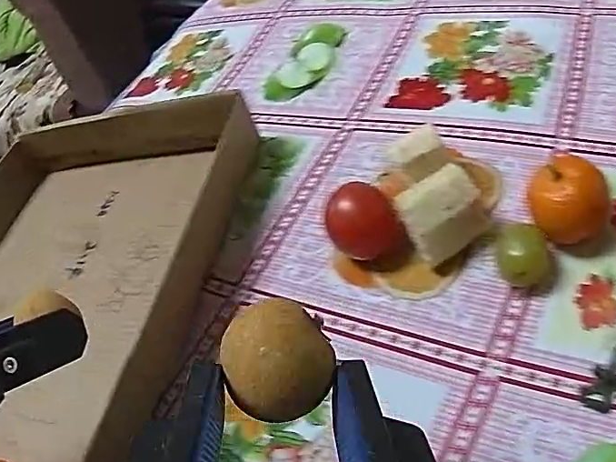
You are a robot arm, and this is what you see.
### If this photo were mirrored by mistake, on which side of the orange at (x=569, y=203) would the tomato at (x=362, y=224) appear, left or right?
Right.

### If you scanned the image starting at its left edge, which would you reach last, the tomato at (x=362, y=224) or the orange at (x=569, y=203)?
The orange.

